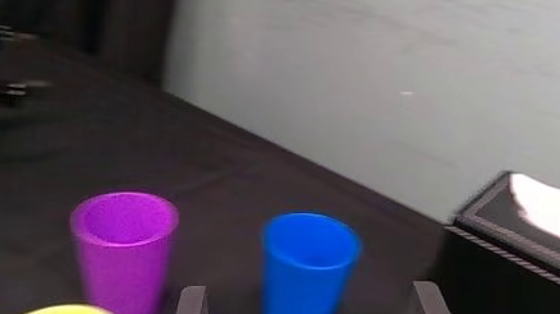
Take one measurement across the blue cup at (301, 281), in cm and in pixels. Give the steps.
Physical span ≈ 5.4 cm
Edges: (265, 281), (345, 281)
Span in pixels = 345 − 265 = 80 px
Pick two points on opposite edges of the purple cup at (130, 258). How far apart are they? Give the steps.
Physical span ≈ 5.9 cm
Edges: (77, 247), (166, 266)
Span in pixels = √((166 − 77)² + (266 − 247)²) = 91 px
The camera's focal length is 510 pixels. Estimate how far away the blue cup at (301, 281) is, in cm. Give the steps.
Distance = focal length × physical span ÷ span in pixels = 510 × 5.4 ÷ 80 = 34.4 cm
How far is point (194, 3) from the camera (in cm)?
107.9
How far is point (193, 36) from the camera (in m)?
1.105
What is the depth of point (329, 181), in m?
0.590
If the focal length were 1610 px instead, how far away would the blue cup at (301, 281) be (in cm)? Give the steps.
Distance = focal length × physical span ÷ span in pixels = 1610 × 5.4 ÷ 80 = 108.7 cm
